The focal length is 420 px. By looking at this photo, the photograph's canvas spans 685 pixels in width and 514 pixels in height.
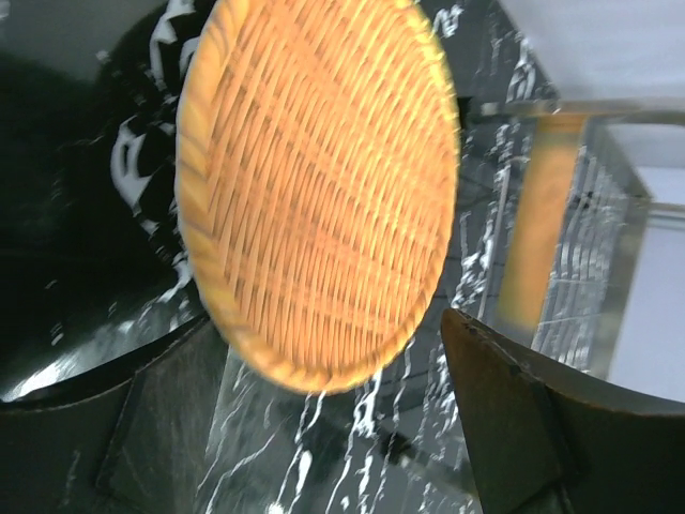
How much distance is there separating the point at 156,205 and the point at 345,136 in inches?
3.40

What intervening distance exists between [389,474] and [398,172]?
0.24 meters

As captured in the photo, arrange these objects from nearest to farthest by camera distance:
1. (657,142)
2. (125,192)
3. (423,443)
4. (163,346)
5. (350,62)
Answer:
(163,346)
(125,192)
(350,62)
(423,443)
(657,142)

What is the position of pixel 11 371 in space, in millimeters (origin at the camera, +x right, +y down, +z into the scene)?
(-106, 35, 132)

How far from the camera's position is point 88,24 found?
0.420 ft

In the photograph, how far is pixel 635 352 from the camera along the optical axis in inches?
30.77

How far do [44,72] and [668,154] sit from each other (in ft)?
2.04

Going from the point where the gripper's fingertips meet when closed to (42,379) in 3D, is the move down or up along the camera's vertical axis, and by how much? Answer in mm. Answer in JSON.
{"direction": "down", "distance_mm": 21}

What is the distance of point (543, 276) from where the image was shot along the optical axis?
0.27m

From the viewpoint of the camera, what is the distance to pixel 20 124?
0.398 feet

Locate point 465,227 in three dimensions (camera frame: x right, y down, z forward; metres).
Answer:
(0.097, -0.027, 0.335)

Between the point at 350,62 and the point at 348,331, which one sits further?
the point at 348,331

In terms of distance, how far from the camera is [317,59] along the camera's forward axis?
0.16m

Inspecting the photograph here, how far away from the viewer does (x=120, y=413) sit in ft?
0.23

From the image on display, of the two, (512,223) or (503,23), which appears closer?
(503,23)

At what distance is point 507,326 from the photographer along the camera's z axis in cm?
28.3

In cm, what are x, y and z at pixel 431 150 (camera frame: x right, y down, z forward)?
(4.9, -6.2, 23.3)

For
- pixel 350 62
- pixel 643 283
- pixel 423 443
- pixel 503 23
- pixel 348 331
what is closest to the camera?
pixel 350 62

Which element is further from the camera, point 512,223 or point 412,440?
point 512,223

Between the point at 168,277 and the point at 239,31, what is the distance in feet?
0.31

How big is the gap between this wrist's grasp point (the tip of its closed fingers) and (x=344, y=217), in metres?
0.07

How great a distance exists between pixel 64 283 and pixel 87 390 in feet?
0.28

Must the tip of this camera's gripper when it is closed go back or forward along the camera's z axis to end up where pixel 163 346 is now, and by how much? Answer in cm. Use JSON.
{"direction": "back", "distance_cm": 5.0}

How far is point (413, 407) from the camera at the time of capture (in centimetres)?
33.4

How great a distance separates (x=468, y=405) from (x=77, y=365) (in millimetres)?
132

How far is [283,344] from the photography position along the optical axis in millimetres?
168

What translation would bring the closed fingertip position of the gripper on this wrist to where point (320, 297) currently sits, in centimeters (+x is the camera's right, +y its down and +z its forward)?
(-0.9, -0.3, 4.4)
